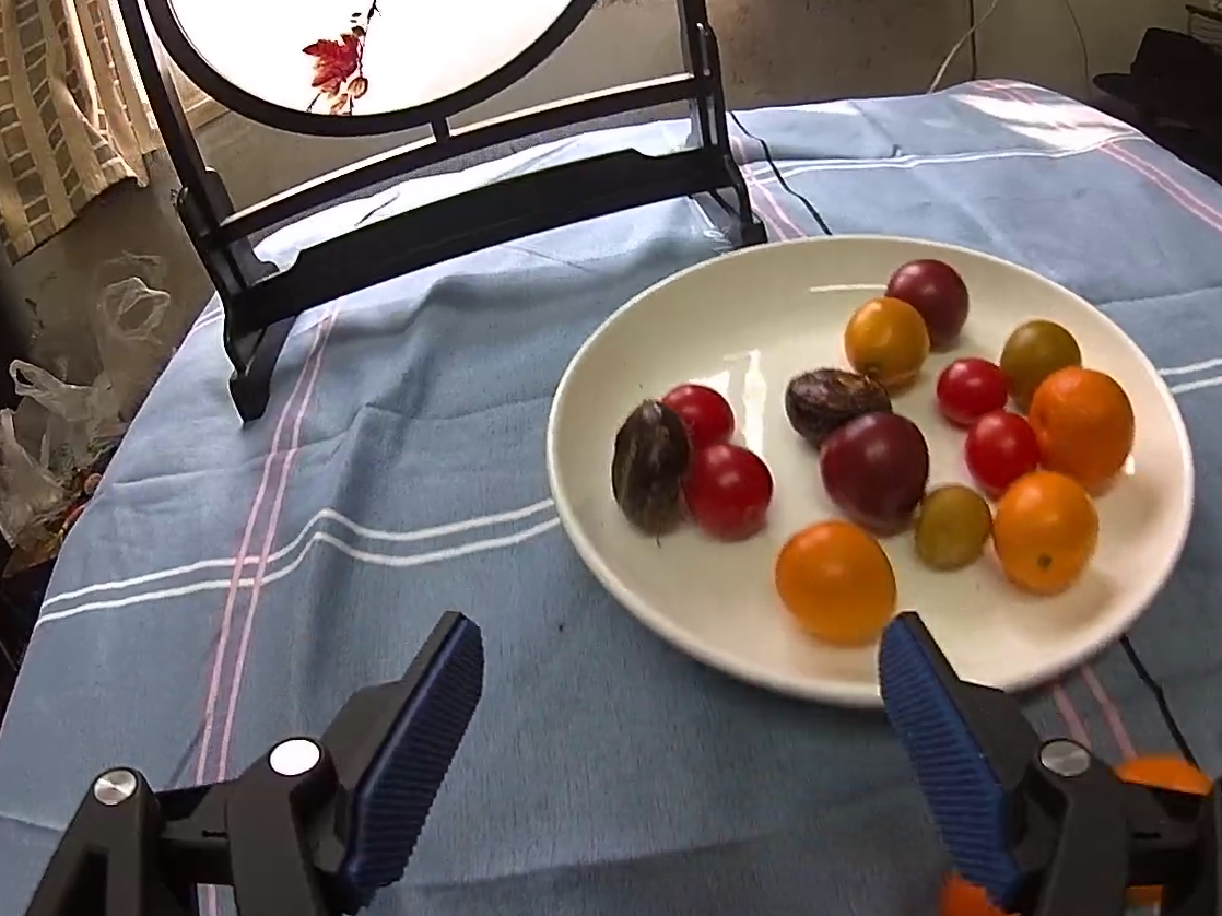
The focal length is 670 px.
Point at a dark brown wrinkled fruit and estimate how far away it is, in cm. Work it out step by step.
Location: (648, 467)
Edge pixels: (639, 528), (660, 404)
Size in pixels = sqrt((660 - 639)^2 + (528 - 404)^2) = 126 px
Physical size: about 4.3 cm
Distance = focal length * physical size / size in pixels = 670 * 4.3 / 126 = 22.9 cm
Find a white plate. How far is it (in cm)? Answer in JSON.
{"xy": [745, 318], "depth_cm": 32.6}
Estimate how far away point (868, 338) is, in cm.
27.0
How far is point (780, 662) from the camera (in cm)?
19.2
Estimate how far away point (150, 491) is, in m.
0.310
